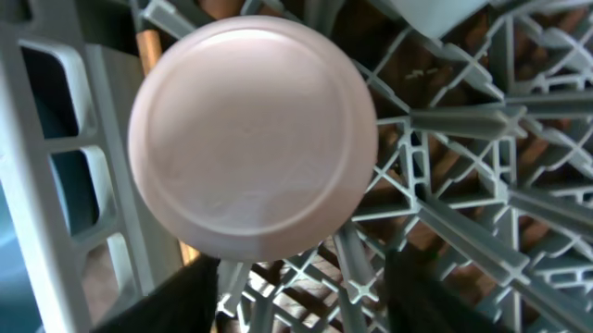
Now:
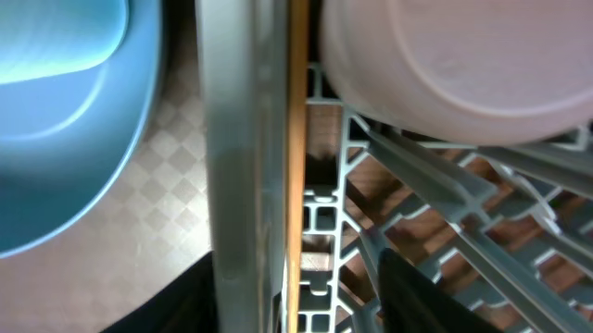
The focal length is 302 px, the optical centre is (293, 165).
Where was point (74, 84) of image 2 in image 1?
hidden
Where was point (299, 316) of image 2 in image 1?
out of view
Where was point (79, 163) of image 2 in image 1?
hidden
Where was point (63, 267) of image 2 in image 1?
out of view
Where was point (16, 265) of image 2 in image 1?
out of view
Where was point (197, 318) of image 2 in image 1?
on the gripper
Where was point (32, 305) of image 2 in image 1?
out of view
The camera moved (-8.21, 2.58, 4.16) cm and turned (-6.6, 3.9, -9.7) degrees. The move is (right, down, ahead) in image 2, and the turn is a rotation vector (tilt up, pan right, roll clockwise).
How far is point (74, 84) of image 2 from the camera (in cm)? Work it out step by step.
Match in image 1: hidden, so can't triangulate
Estimated depth ≈ 14.5 cm
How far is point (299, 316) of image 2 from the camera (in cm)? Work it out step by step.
Match in image 1: out of view, so can't triangulate
Estimated depth ≈ 17.2 cm
